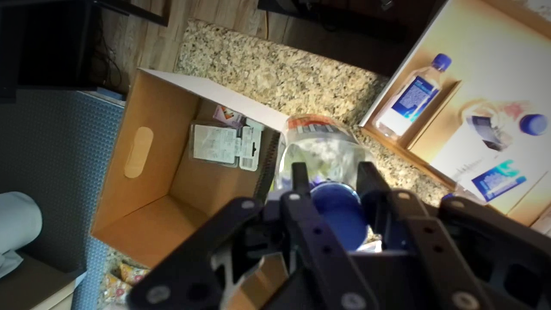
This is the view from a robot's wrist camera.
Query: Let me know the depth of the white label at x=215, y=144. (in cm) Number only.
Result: 73.7
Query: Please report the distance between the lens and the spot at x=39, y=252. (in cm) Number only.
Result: 208.5
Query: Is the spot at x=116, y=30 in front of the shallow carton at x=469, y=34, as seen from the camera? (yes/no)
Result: no
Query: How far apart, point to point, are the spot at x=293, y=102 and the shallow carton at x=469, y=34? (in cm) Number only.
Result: 36.5
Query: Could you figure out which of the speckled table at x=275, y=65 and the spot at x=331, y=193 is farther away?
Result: speckled table at x=275, y=65
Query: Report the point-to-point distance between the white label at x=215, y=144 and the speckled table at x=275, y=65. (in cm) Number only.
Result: 22.9
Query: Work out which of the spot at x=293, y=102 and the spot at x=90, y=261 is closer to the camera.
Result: spot at x=293, y=102
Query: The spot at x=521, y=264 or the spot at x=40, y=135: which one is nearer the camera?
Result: spot at x=521, y=264
